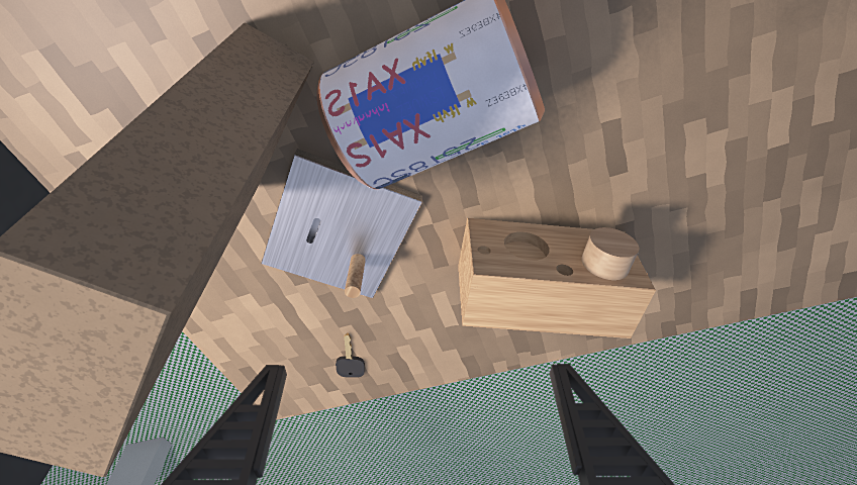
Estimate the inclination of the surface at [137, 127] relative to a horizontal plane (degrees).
90
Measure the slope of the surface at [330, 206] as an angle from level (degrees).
0
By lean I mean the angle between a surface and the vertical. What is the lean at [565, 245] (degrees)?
0
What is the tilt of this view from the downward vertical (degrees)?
38
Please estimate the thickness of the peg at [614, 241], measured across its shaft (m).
0.03
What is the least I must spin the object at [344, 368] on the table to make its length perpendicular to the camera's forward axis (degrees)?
88
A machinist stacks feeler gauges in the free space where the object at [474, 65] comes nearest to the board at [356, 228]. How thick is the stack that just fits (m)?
0.03
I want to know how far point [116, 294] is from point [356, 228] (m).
0.25
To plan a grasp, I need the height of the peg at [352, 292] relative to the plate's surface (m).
0.04
